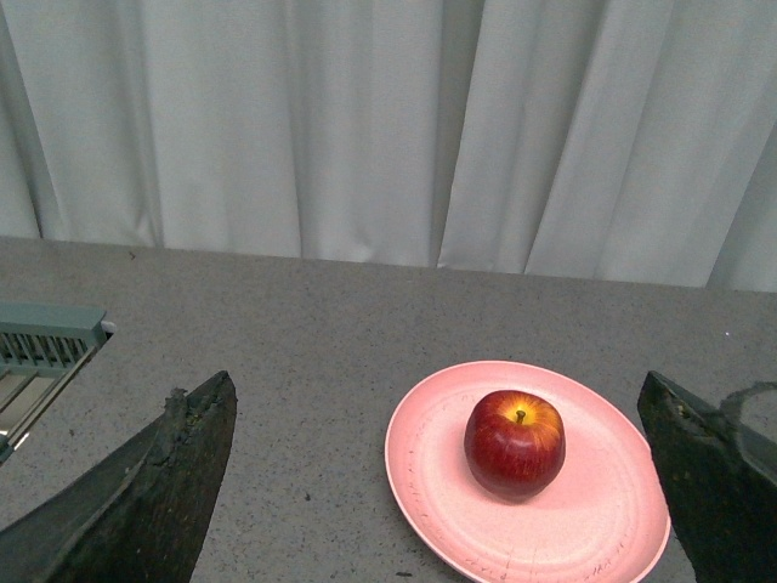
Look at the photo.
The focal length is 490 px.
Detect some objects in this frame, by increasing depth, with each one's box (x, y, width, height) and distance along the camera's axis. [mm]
1. red apple: [464, 390, 102, 112]; 352 mm
2. pink plate: [385, 361, 285, 222]; 377 mm
3. gray plastic dish rack: [0, 302, 109, 162]; 581 mm
4. white curtain: [0, 0, 777, 292]; 583 mm

